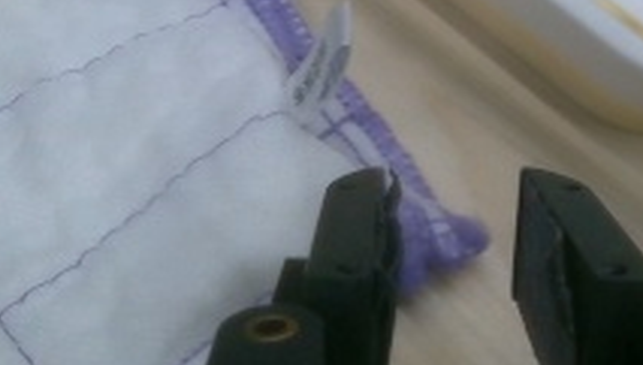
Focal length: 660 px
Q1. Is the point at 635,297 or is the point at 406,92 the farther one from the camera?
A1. The point at 406,92

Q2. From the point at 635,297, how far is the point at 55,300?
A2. About 0.122 meters

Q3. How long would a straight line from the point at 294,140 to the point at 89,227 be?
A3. About 0.050 meters

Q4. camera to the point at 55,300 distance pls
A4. About 0.149 meters

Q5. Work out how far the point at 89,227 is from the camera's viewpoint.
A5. About 0.153 meters

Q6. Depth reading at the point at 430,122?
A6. About 0.161 meters

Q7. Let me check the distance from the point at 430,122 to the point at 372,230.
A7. About 0.083 meters

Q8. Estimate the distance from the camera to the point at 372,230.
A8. About 0.083 meters

